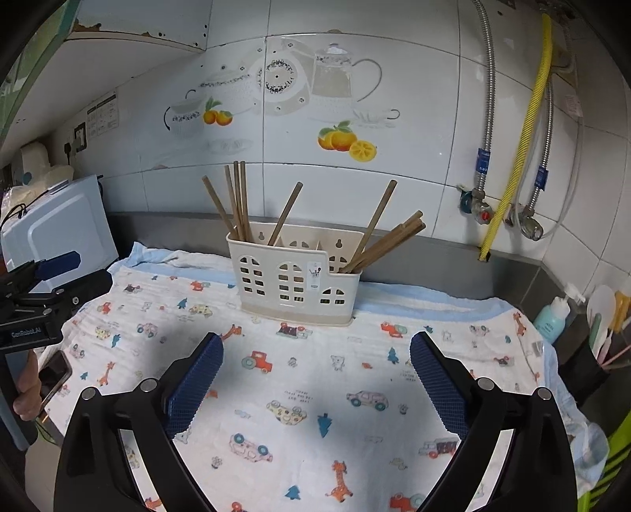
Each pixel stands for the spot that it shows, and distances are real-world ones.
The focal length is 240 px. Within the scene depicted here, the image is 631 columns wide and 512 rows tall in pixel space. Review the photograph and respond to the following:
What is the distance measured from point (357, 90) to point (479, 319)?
0.477m

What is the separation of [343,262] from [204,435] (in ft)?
1.070

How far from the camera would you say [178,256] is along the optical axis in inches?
19.39

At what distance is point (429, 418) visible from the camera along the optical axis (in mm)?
250

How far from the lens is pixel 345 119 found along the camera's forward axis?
34.4 cm

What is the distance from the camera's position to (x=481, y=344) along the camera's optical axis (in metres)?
0.348

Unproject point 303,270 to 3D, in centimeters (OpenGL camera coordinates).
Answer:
(-1.6, -0.4, -33.0)

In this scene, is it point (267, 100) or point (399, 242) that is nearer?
point (399, 242)

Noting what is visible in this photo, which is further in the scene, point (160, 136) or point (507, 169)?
point (160, 136)

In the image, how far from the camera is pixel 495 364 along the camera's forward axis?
302 mm

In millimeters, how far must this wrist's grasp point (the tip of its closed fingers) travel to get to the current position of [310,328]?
259

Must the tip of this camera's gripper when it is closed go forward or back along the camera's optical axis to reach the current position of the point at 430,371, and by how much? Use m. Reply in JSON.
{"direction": "back", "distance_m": 0.040}

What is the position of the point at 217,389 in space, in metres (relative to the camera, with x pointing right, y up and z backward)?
(-0.131, -0.165, -0.279)

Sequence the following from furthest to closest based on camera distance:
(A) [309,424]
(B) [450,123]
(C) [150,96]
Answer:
(C) [150,96] > (B) [450,123] > (A) [309,424]

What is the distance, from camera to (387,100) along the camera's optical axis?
312 millimetres

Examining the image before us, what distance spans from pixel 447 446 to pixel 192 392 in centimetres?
31.1

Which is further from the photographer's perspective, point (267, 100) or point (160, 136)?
point (160, 136)

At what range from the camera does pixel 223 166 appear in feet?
1.380

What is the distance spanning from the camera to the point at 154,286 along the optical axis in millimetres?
439

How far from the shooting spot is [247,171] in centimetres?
42.1

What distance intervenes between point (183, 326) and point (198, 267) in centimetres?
16.4

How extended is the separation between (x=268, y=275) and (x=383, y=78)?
1.205ft

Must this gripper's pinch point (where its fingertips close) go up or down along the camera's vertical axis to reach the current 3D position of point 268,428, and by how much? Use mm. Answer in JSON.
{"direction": "down", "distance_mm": 157}

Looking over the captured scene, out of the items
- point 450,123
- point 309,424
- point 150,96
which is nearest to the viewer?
point 309,424

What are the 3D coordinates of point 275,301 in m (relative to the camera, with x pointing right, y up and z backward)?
(-0.062, -0.052, -0.375)

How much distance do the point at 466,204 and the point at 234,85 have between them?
1.551 feet

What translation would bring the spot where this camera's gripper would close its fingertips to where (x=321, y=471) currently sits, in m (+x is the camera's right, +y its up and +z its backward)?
(0.006, -0.191, -0.070)
